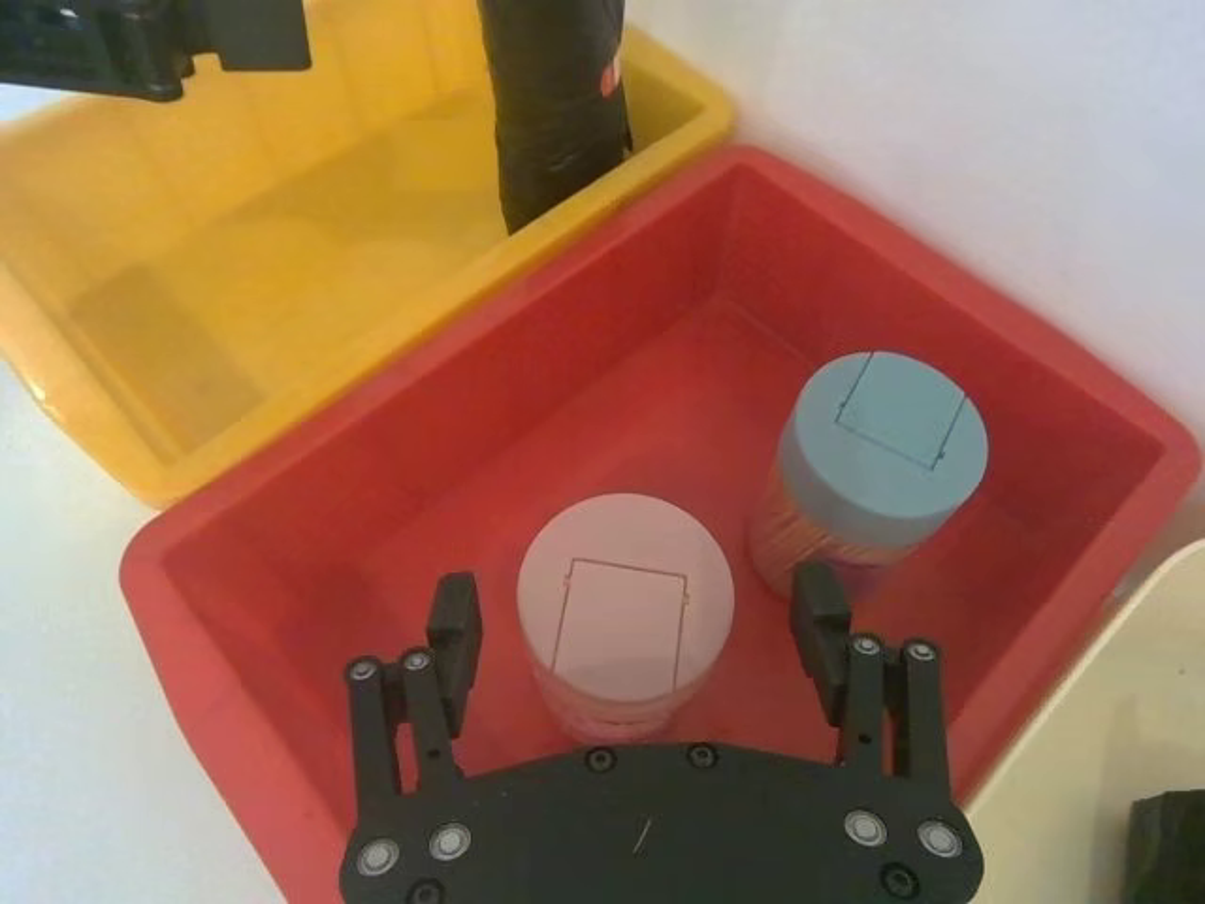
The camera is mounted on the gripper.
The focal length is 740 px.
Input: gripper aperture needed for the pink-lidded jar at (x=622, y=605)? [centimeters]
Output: 5 centimeters
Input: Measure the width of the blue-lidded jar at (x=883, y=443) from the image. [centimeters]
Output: Around 5 centimeters, I'd say.
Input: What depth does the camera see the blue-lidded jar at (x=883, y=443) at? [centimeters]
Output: It's 19 centimeters away.
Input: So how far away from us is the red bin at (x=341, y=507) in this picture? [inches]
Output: The camera is 9 inches from the red bin at (x=341, y=507).
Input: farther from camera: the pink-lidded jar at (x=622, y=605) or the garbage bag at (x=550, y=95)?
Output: The more distant is the garbage bag.
